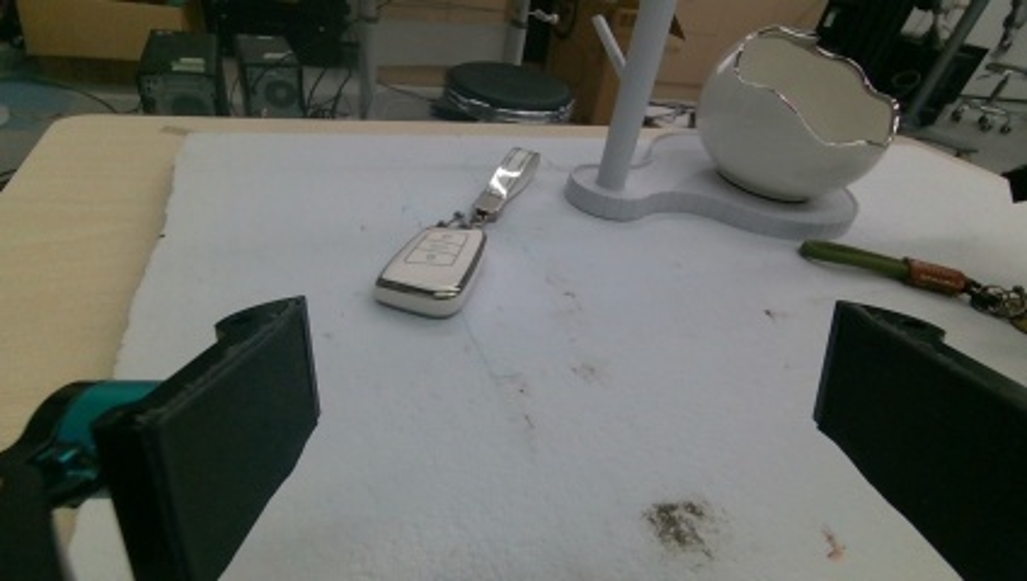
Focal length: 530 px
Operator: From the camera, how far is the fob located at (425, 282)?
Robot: Roughly 240 mm.
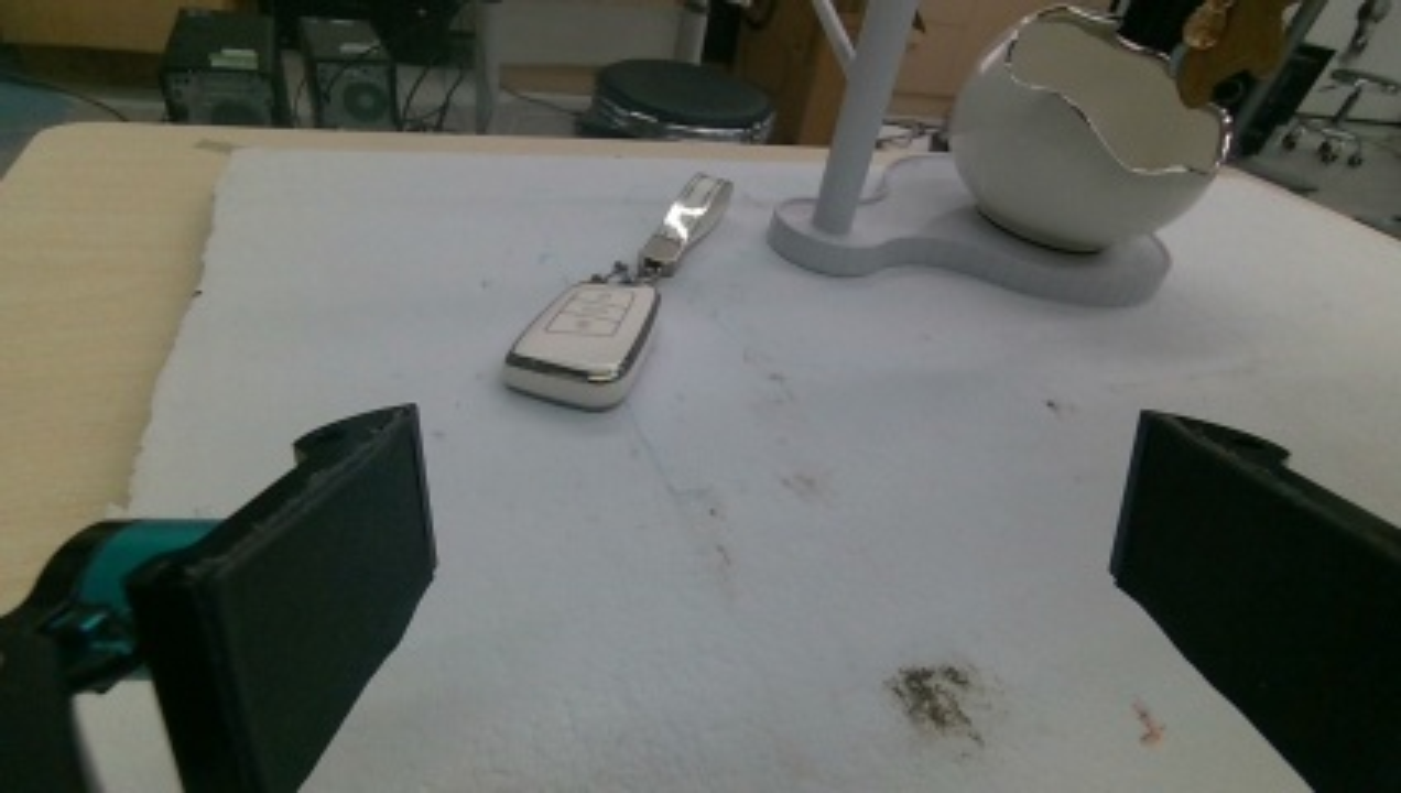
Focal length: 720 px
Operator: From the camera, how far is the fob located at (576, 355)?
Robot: Roughly 234 mm.
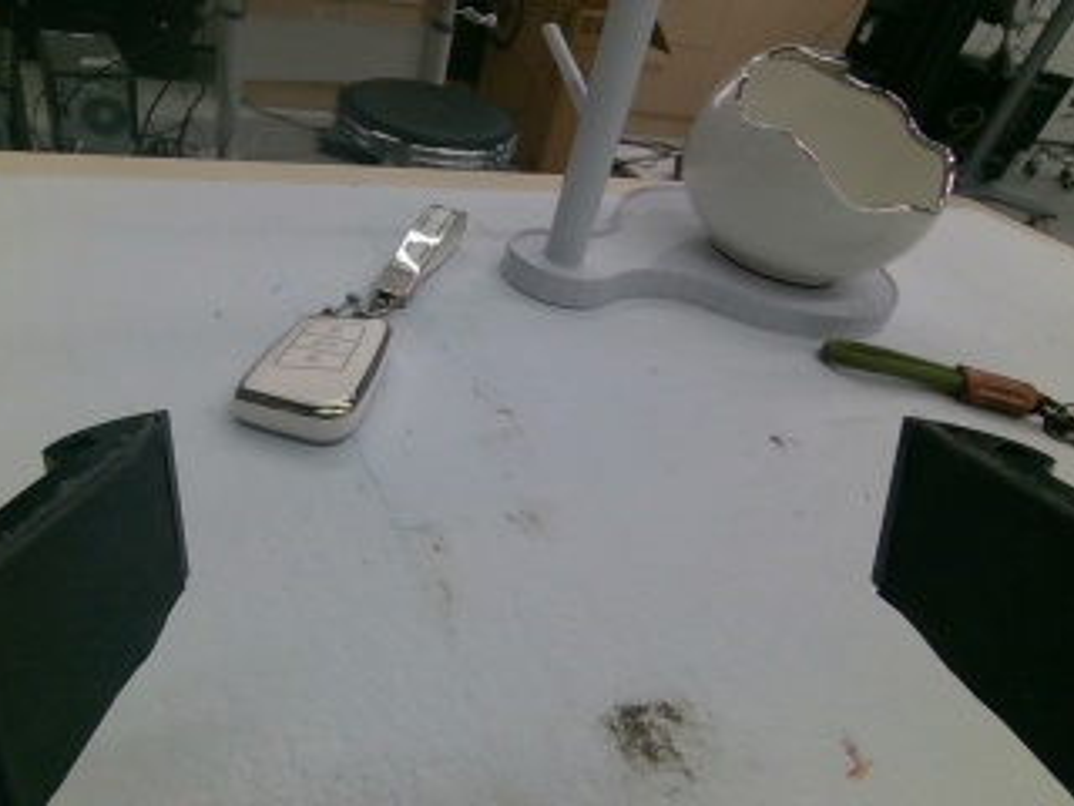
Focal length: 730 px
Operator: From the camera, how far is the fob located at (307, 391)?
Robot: Roughly 240 mm.
